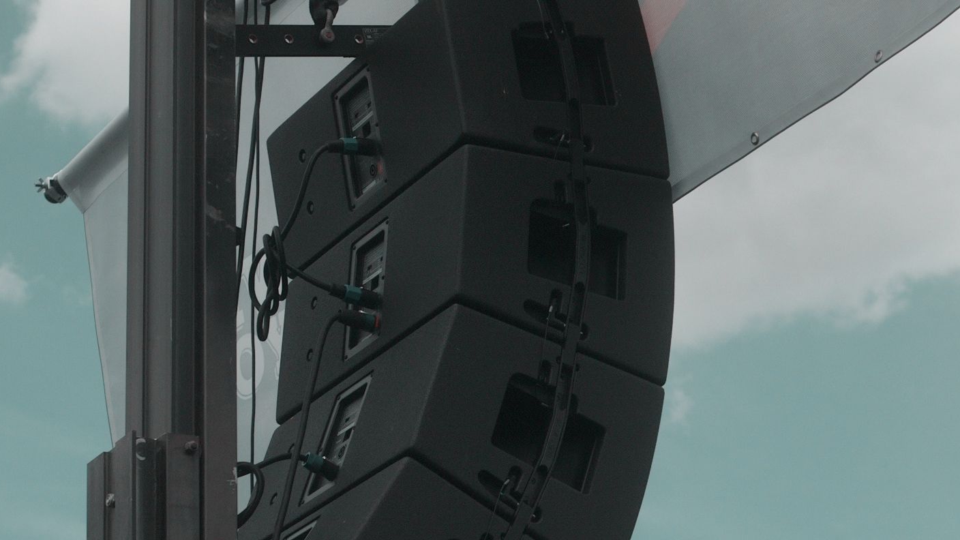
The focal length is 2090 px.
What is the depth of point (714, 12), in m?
4.182
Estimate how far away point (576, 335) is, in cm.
384.1
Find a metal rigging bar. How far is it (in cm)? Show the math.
Pixel: (306, 41)
Edges: (238, 41), (386, 32)
Span in the image = √((386 − 238)² + (41 − 32)²) = 148 px
True span ≈ 27.5 cm
Depth = focal length × true span ÷ span in the image = 2090 × 27.5 ÷ 148 = 388.3 cm
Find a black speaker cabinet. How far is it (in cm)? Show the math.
Pixel: (483, 435)
Edges: (286, 423), (651, 451)
Span in the image = √((651 − 286)² + (451 − 423)²) = 366 px
True span ≈ 66.2 cm
Depth = focal length × true span ÷ span in the image = 2090 × 66.2 ÷ 366 = 378.0 cm
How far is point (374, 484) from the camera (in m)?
3.635
